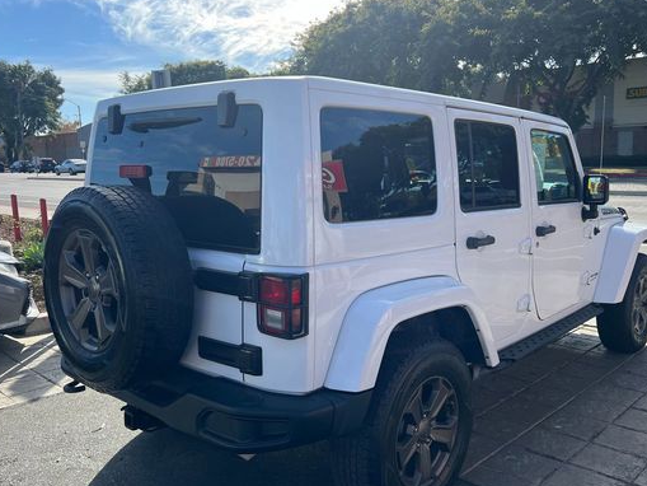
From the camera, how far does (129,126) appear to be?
11.1 feet

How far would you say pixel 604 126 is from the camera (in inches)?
1461

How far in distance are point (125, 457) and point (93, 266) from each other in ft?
4.40

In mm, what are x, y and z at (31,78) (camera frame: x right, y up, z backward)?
(-32300, 18214, -71672)

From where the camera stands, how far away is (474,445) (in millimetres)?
3685

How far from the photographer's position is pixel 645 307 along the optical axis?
208 inches

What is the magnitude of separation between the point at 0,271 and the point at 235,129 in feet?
12.2

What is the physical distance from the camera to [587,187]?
14.4 ft

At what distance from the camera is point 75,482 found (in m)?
3.43

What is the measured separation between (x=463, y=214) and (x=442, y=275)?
0.37 meters

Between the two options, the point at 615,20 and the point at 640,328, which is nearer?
the point at 640,328

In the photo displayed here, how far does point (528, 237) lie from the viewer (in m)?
3.84

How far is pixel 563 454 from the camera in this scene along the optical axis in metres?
3.53

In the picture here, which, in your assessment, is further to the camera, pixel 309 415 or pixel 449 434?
pixel 449 434

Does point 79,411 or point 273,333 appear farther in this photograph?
point 79,411

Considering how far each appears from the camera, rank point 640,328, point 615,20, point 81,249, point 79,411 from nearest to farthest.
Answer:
point 81,249
point 79,411
point 640,328
point 615,20

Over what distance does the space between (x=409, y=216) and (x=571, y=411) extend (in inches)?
81.7

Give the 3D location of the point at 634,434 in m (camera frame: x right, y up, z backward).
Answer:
(1.88, -1.16, -3.75)

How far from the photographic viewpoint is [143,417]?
3300mm

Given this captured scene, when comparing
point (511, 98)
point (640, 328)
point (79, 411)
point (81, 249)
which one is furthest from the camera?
point (511, 98)

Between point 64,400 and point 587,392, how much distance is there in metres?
3.72

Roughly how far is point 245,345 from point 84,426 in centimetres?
203

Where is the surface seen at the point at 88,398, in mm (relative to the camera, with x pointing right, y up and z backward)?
(-1670, -1108, -4572)
